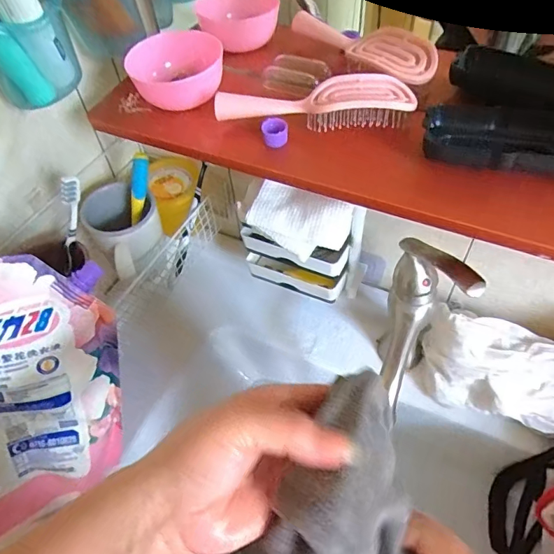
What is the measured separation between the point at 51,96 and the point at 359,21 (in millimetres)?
988

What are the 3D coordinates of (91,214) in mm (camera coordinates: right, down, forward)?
(-206, -70, 503)

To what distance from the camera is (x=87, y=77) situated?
1.583 ft

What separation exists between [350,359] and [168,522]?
391 millimetres

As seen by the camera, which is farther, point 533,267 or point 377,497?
point 533,267

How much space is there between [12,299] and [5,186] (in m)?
0.153

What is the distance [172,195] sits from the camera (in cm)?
54.7

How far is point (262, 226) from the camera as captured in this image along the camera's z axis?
453 mm

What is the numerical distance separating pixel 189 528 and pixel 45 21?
390mm

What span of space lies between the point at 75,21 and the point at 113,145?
15.5 centimetres

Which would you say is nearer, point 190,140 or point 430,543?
point 430,543

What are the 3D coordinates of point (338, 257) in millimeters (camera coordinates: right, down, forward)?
(67, -22, 488)

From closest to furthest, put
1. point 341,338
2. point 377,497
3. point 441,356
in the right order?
point 377,497, point 441,356, point 341,338

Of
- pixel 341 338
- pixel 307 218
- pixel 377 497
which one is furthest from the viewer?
pixel 341 338

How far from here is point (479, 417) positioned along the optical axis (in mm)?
503

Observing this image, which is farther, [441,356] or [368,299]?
[368,299]

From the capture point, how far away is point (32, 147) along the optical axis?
461 millimetres

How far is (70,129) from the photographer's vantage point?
0.498 m

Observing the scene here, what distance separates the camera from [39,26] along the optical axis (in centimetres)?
36.3

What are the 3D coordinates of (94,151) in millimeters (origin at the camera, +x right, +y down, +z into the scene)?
(-217, -150, 537)

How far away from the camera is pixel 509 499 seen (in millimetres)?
522

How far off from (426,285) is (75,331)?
0.325 metres

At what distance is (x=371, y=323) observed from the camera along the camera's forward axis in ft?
2.002
